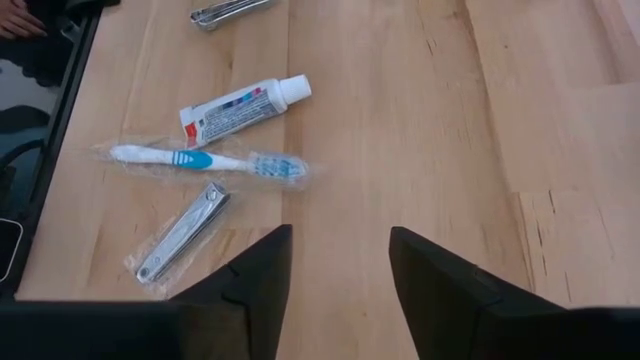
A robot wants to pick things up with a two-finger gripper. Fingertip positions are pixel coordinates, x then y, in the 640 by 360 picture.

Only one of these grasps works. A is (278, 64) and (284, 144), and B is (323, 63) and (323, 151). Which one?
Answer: A

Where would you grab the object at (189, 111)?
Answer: [[244, 157], [252, 72]]

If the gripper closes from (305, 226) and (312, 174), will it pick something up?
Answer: No

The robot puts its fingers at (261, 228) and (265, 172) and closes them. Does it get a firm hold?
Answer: No

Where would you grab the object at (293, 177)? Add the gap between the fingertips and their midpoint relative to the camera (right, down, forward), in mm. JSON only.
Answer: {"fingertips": [[275, 199], [284, 146]], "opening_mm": 38, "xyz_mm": [-24, -6, 217]}

